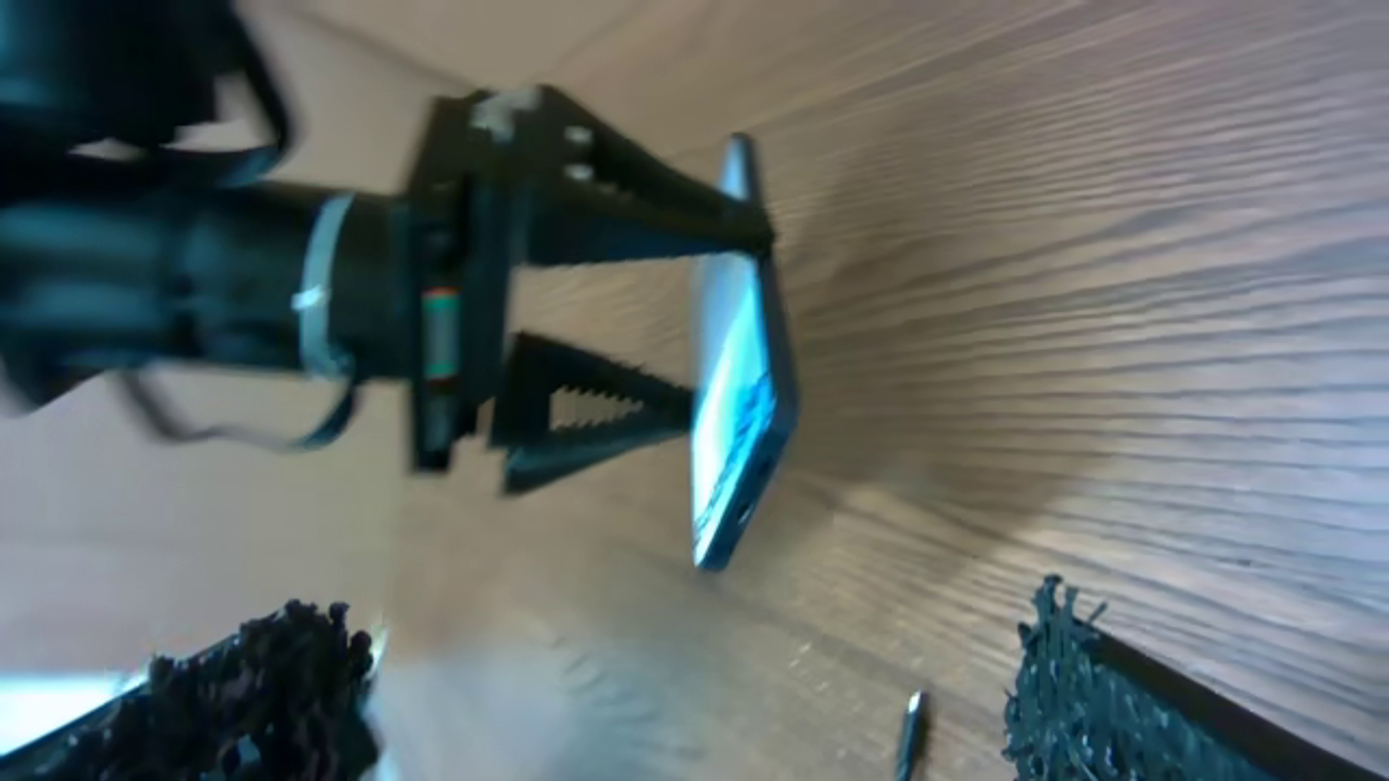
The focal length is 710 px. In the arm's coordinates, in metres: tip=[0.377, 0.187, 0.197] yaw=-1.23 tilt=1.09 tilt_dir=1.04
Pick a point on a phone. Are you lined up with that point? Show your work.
Phone: pixel (745, 369)
Where the gripper would land if lowered straight down: (1205, 632)
Gap right in the picture ≈ -0.052 m
Gap up in the picture ≈ 0.068 m
Picture right, in the arm's axes = (cos(yaw), sin(yaw)) = (cos(-1.23), sin(-1.23)) = (0.334, -0.942)
Picture up, in the arm's axes = (-sin(yaw), cos(yaw)) = (0.942, 0.334)
Move = gap right × picture right + gap up × picture up = -0.052 × (0.334, -0.942) + 0.068 × (0.942, 0.334) = (0.047, 0.072) m
New position = tip + move = (0.377, 0.187) + (0.047, 0.072) = (0.424, 0.259) m
Distance to move = √(0.047² + 0.072²) = 0.086 m
Lined up (within 0.02 m)? 0.086 ≥ 0.02, so no
